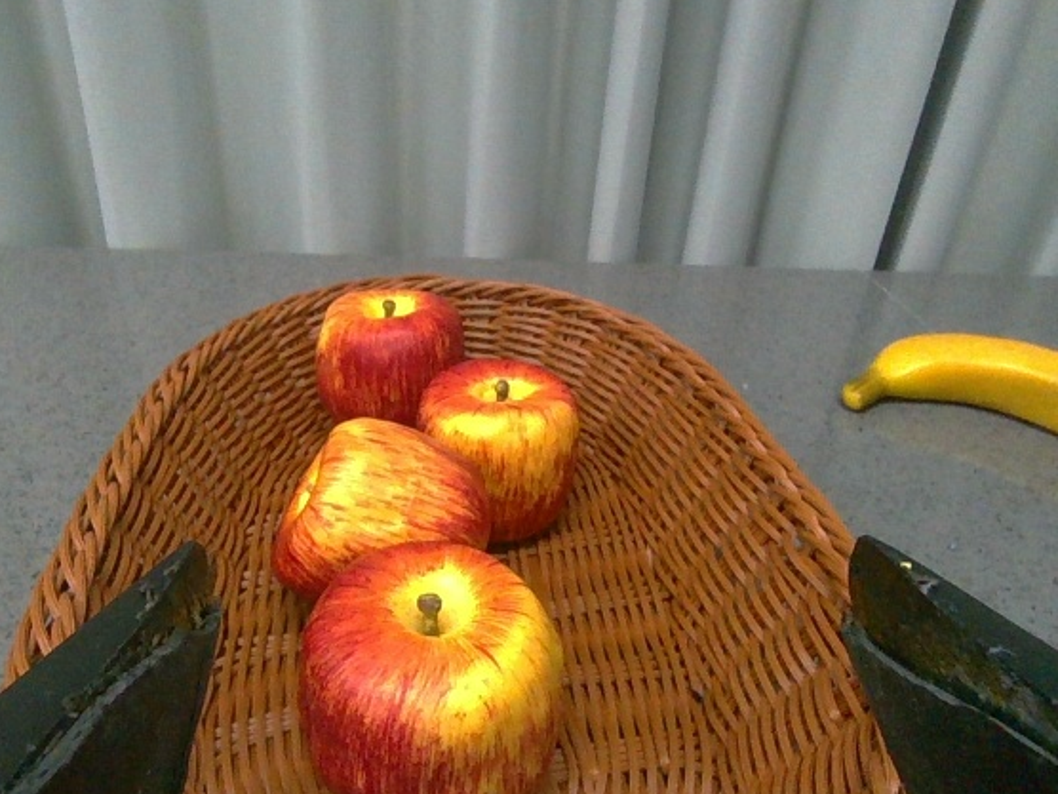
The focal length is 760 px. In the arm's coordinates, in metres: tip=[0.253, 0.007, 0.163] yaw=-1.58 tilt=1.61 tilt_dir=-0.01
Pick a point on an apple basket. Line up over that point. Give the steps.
Apple basket: pixel (687, 577)
Spot straight below the gripper: below the picture
Gap right in the picture ≈ 0.085 m
Gap up in the picture ≈ 0.138 m
Picture right, in the arm's axes = (cos(yaw), sin(yaw)) = (cos(-1.58), sin(-1.58)) = (-0.009, -1.000)
Picture up, in the arm's axes = (-sin(yaw), cos(yaw)) = (1.000, -0.009)
Move = gap right × picture right + gap up × picture up = 0.085 × (-0.009, -1.000) + 0.138 × (1.000, -0.009) = (0.137, -0.086) m
Target = tip + move = (0.253, 0.007) + (0.137, -0.086) = (0.390, -0.079) m
Length of the move = √(0.137² + (-0.086)²) = 0.162 m
Lined up before the move (within 0.02 m)? 0.162 ≥ 0.02, so no
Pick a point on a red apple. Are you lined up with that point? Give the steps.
Red apple: pixel (383, 339)
Spot straight below the gripper: below the picture
Gap right in the picture ≈ -0.034 m
Gap up in the picture ≈ 0.219 m
Picture right, in the arm's axes = (cos(yaw), sin(yaw)) = (cos(-1.58), sin(-1.58)) = (-0.009, -1.000)
Picture up, in the arm's axes = (-sin(yaw), cos(yaw)) = (1.000, -0.009)
Move = gap right × picture right + gap up × picture up = -0.034 × (-0.009, -1.000) + 0.219 × (1.000, -0.009) = (0.219, 0.032) m
Target = tip + move = (0.253, 0.007) + (0.219, 0.032) = (0.472, 0.039) m
Length of the move = √(0.219² + 0.032²) = 0.221 m
Lined up (within 0.02 m)? 0.221 ≥ 0.02, so no
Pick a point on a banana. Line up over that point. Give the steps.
Banana: pixel (996, 374)
Spot straight below the gripper: below the picture
Gap right in the picture ≈ 0.303 m
Gap up in the picture ≈ 0.299 m
Picture right, in the arm's axes = (cos(yaw), sin(yaw)) = (cos(-1.58), sin(-1.58)) = (-0.009, -1.000)
Picture up, in the arm's axes = (-sin(yaw), cos(yaw)) = (1.000, -0.009)
Move = gap right × picture right + gap up × picture up = 0.303 × (-0.009, -1.000) + 0.299 × (1.000, -0.009) = (0.296, -0.306) m
Target = tip + move = (0.253, 0.007) + (0.296, -0.306) = (0.549, -0.299) m
Length of the move = √(0.296² + (-0.306)²) = 0.426 m
Lined up before the move (within 0.02 m)? 0.426 ≥ 0.02, so no
